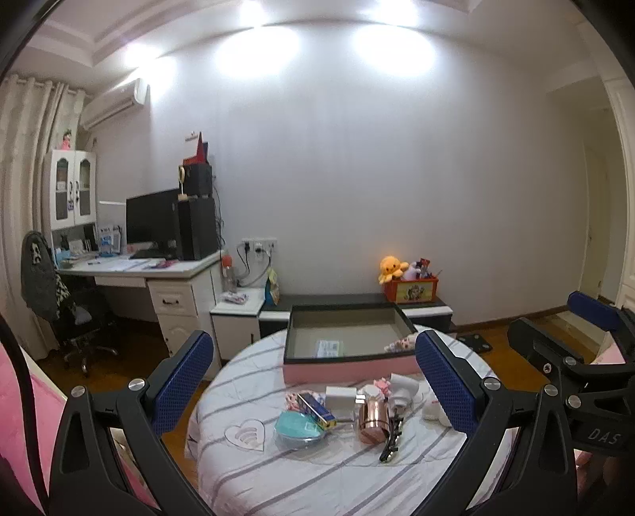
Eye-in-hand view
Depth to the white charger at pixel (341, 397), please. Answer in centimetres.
33.6
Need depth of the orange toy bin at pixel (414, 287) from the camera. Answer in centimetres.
141.7
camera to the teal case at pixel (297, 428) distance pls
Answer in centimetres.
27.1
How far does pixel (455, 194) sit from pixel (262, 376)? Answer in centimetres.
168.3
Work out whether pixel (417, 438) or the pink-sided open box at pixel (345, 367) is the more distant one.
pink-sided open box at pixel (345, 367)
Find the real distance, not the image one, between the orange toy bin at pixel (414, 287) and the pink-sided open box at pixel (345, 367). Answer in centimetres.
116.9
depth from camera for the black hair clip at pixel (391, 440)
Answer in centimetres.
25.6
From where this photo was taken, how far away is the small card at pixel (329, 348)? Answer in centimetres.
46.3
